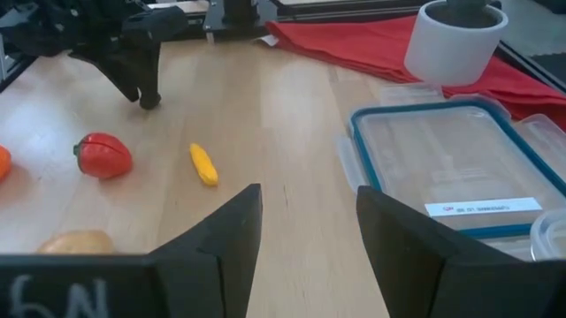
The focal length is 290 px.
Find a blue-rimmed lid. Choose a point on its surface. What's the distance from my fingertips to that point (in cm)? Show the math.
Where the fingertips would meet: at (309, 206), depth: about 10.9 cm
Blue-rimmed lid: at (448, 159), depth: about 28.3 cm
Forward = object depth - fingertip depth = 28.3 - 10.9 = 17.4 cm
Right of the fingertips: about 15.5 cm
Down from the fingertips: about -1.7 cm
Distance = sqrt(forward^2 + right^2 + down^2) = sqrt(17.4^2 + 15.5^2 + (-1.7)^2) = 23.4 cm
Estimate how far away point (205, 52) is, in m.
0.47
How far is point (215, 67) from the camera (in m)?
0.44
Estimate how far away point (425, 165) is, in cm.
27.9
